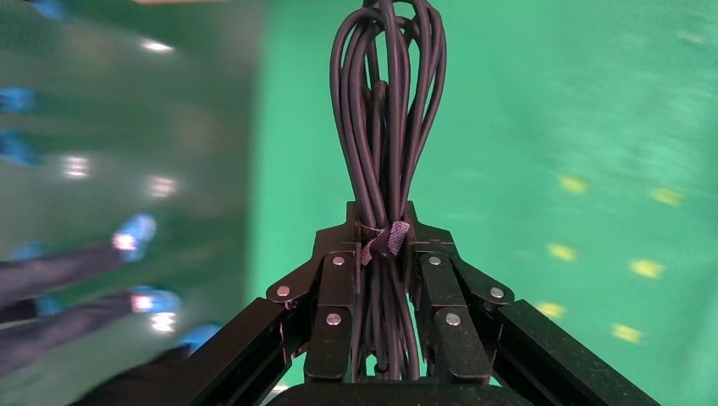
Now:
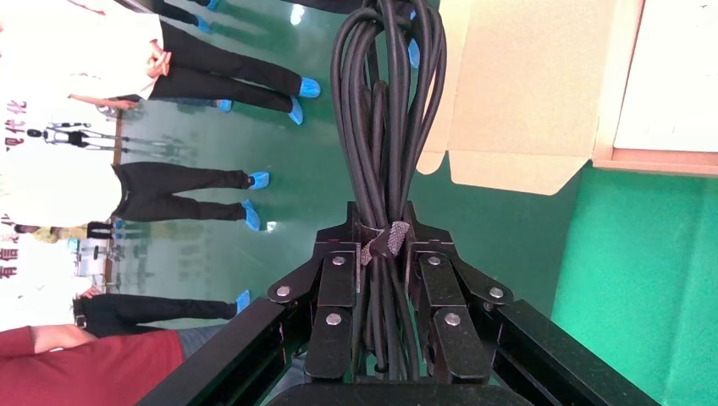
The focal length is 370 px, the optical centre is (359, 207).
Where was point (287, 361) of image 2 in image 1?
on the gripper
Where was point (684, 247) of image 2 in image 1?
hidden
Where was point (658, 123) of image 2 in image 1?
out of view
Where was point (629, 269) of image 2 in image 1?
[320, 90]
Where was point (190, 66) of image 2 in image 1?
out of view
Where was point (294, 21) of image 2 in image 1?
out of view
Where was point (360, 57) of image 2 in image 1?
moved
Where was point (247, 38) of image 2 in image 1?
out of view
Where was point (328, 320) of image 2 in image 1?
on the gripper
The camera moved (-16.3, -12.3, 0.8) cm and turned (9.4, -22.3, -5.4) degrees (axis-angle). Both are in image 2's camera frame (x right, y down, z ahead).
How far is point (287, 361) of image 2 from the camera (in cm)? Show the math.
In image 1: it moves with the camera, so can't triangulate
Depth by eye ≈ 10.5 cm
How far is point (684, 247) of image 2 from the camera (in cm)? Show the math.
In image 1: hidden, so can't triangulate
Depth by eye ≈ 35.8 cm
